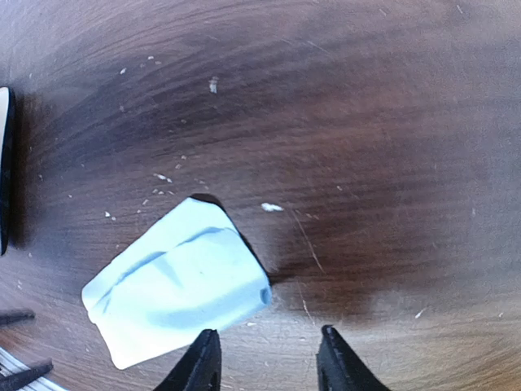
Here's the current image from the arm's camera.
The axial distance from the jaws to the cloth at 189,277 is 49 mm.
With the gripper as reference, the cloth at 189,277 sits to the left.
